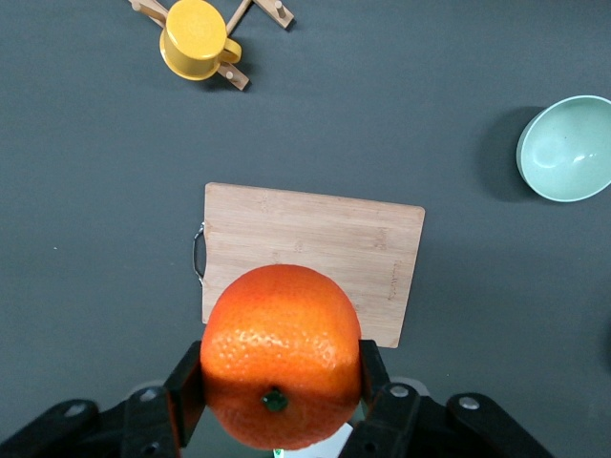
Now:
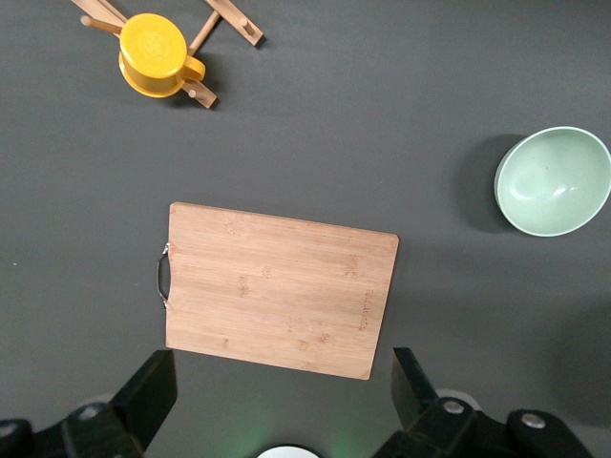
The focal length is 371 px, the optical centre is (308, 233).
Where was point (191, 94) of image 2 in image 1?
[228, 76]
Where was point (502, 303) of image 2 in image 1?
[524, 270]
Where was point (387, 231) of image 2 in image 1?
[413, 203]
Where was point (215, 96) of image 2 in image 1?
[247, 79]
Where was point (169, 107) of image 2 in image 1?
[203, 90]
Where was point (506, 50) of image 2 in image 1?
[526, 24]
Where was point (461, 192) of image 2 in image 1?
[484, 163]
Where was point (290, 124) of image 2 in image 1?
[320, 103]
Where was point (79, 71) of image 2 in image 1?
[116, 58]
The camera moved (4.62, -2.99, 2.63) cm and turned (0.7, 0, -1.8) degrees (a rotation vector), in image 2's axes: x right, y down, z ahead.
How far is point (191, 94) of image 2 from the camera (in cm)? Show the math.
In image 1: (228, 76)
Lens distortion: small
With the camera's turn undone = (228, 76) rotated by (-0.7, 0, 1.8) degrees = (233, 79)
Disparity in x = 233 - 191 = 42 px
Pixels from centre = 233 - 308 = -75 px
Depth = (focal length × move right - pixels from centre × move ahead) / disparity = (371 × 4.62 - (-75) × 2.63) / 42 = (1714.02 - (-197.25)) / 42 = 1911.27 / 42 = 45.5 cm
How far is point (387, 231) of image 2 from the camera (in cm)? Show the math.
In image 1: (413, 203)
Lens distortion: small
With the camera's turn undone = (413, 203) rotated by (-0.7, 0, 1.8) degrees = (414, 211)
Disparity in x = 414 - 387 = 27 px
Pixels from centre = 414 - 308 = 106 px
Depth = (focal length × move right - pixels from centre × move ahead) / disparity = (371 × 4.62 - 106 × 2.63) / 27 = (1714.02 - 278.78) / 27 = 1435.24 / 27 = 53.2 cm
